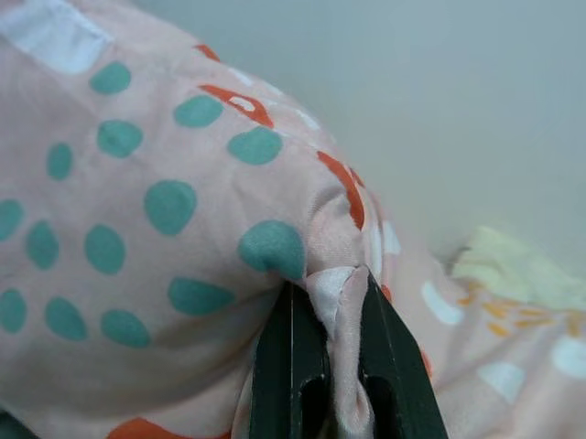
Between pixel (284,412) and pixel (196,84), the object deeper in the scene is pixel (196,84).
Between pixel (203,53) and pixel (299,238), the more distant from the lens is pixel (203,53).
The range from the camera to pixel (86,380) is 11 centimeters.
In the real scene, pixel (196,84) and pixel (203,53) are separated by 3 centimeters, point to point.
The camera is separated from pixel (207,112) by 11 centimeters.
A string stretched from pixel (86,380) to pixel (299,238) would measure 8 centimeters.
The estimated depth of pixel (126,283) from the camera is 9 centimeters.
